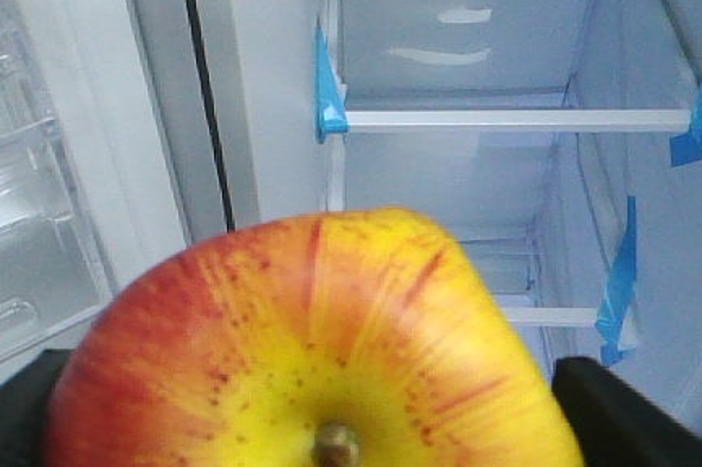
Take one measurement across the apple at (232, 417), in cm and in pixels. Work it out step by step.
Physical size ≈ 6.0 cm
Endpoints: (49, 417), (563, 417)
Apparent size = 563 - 49 = 514 px
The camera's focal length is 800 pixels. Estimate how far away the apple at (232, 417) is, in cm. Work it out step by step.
Distance from the camera = focal length * physical size / apparent size = 800 * 6.0 / 514 = 9.3 cm
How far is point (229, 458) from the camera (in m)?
0.090
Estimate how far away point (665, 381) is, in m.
0.692
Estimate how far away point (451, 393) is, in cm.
9.1
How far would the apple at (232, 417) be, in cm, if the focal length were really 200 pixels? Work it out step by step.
Distance from the camera = focal length * physical size / apparent size = 200 * 6.0 / 514 = 2.3 cm
